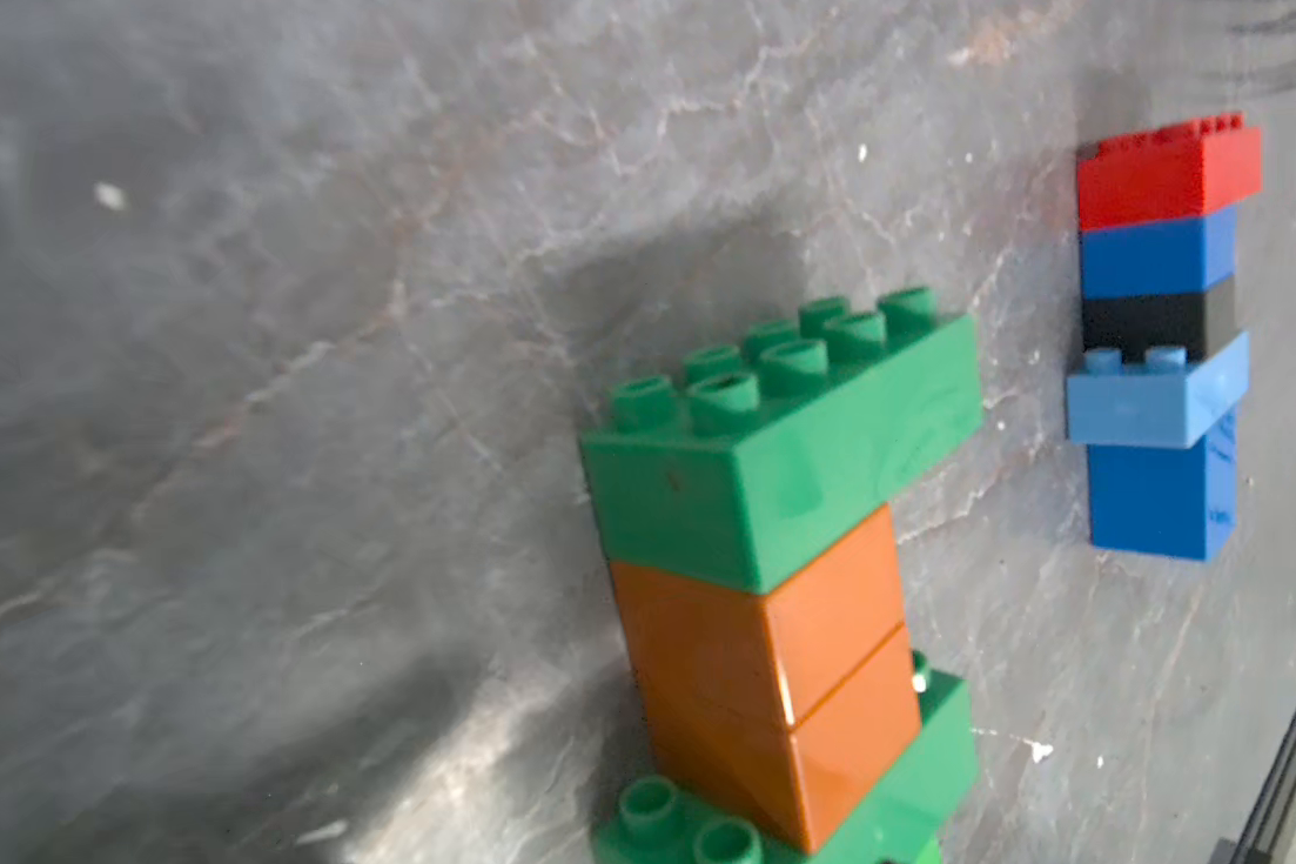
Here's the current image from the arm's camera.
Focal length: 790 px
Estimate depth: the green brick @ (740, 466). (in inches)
3.9 inches

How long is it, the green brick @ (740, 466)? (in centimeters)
6.9 centimeters

